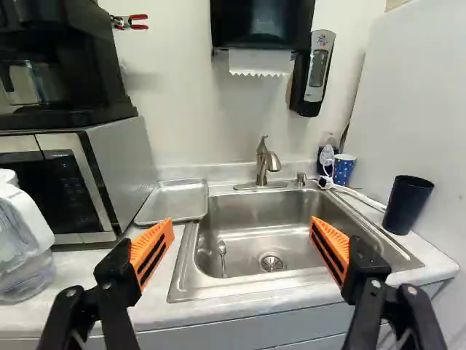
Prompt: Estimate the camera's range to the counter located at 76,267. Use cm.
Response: Estimated at 43.0 cm.

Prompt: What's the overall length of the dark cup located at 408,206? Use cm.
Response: 18.0 cm.

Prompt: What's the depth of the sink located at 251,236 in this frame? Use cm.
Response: Its depth is about 80.7 cm.

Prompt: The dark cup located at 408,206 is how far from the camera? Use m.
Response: The depth is 0.482 m.

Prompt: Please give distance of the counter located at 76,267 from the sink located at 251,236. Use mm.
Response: About 602 mm, straight-line.

